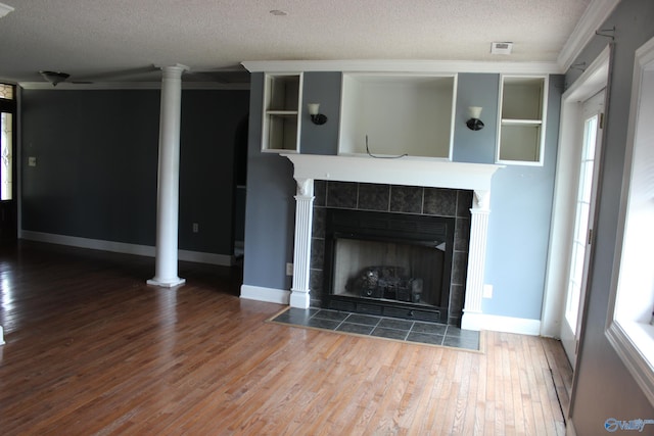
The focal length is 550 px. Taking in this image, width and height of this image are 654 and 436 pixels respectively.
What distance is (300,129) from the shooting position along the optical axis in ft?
16.4

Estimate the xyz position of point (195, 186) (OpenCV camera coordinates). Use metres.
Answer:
(-1.69, -0.41, 7.05)

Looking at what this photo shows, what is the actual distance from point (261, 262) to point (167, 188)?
4.22 feet

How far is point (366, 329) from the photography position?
4.55m

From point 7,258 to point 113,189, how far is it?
5.07 ft

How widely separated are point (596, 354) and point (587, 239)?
55.1 inches

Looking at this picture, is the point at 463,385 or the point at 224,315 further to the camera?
the point at 224,315

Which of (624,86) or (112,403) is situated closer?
(624,86)

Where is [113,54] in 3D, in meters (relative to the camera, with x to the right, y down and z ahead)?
(-1.95, -1.50, 5.02)

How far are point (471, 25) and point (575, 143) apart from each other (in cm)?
156

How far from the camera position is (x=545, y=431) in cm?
292

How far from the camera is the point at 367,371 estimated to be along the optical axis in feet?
12.0

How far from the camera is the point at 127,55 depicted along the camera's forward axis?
5035 mm

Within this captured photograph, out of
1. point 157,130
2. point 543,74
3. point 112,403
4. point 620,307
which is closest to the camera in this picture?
point 620,307

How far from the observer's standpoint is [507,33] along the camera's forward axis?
3.54 m

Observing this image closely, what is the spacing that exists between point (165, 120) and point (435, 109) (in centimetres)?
270

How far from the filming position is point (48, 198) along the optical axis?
7.89 meters

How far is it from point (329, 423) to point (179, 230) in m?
4.81

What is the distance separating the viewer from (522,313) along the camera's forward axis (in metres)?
4.64

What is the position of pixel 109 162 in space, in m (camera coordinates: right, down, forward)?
(-2.95, -0.75, 7.43)

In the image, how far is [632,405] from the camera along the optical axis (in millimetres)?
1822

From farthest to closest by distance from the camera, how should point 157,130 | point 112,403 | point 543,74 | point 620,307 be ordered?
point 157,130
point 543,74
point 112,403
point 620,307

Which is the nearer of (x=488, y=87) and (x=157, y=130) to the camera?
(x=488, y=87)
